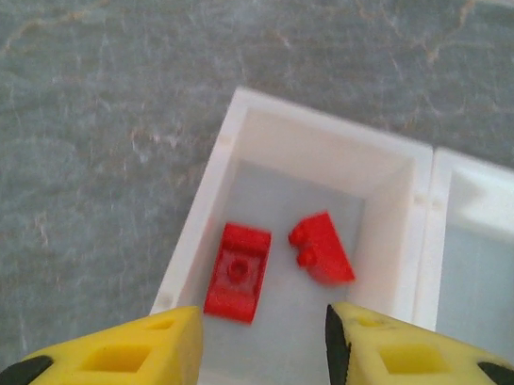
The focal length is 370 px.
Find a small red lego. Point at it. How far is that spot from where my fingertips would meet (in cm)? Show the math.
Where the fingertips would meet: at (259, 323), depth ~ 9.4 cm
Small red lego: at (239, 269), depth ~ 23.5 cm
Ahead = object depth - fingertip depth = 23.5 - 9.4 = 14.1 cm
Right of the fingertips ~ -1.1 cm
Down from the fingertips ~ 1.8 cm
Straight-line distance = sqrt(ahead**2 + right**2 + down**2) = sqrt(14.1**2 + (-1.1)**2 + 1.8**2) = 14.3 cm
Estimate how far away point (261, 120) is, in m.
0.221
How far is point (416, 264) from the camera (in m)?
0.189
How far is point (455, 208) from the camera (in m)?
0.252
